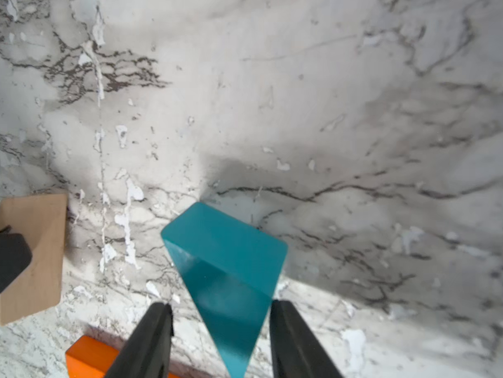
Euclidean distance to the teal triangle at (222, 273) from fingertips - 2 cm.
